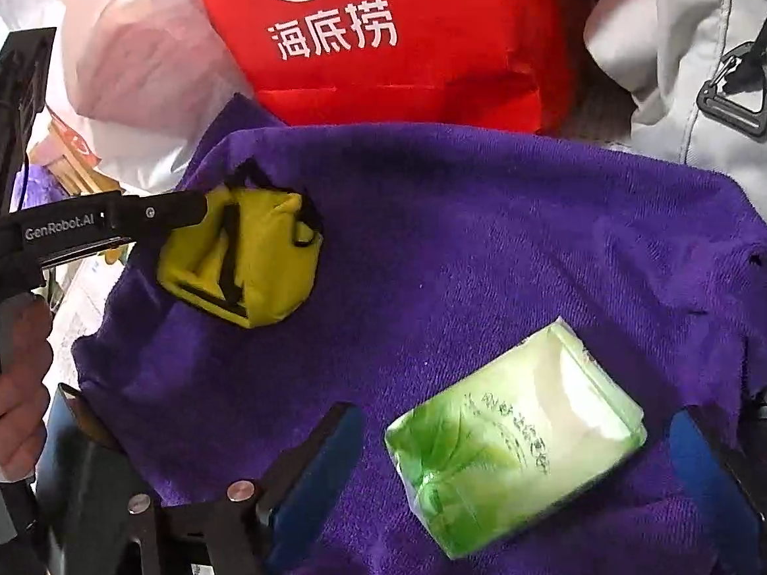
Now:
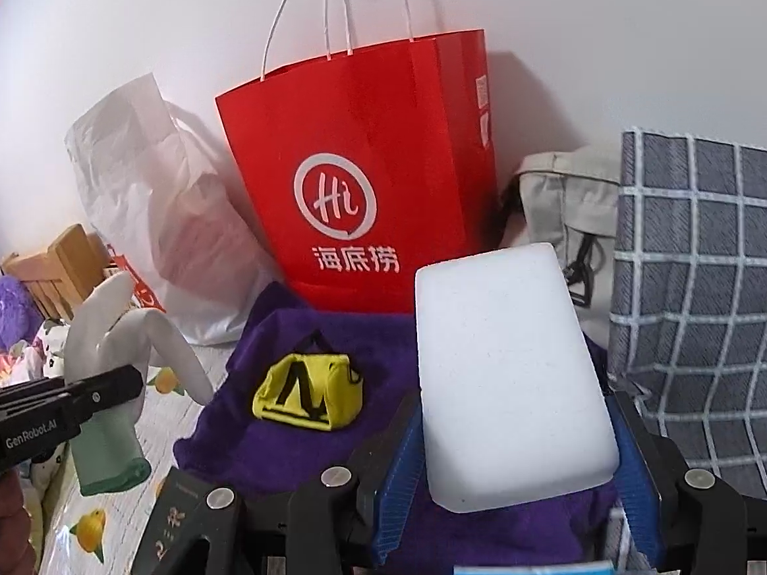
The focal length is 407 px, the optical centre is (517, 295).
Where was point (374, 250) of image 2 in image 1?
[355, 10]
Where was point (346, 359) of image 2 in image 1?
[296, 201]
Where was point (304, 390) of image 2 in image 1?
[229, 255]
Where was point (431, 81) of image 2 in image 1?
out of view
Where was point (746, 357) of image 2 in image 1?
out of view
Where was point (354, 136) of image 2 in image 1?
out of view
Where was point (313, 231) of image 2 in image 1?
out of view
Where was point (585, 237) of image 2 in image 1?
out of view
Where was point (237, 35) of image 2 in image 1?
out of view
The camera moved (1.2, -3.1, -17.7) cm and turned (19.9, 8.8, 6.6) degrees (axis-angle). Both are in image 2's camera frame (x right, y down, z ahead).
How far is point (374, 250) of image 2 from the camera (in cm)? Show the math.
Same point in image 1: (355, 10)
Lens distortion: too large to triangulate
Depth: about 34.8 cm
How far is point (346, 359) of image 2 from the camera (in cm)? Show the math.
Same point in image 1: (296, 201)
Lens distortion: too large to triangulate
Depth: about 33.7 cm
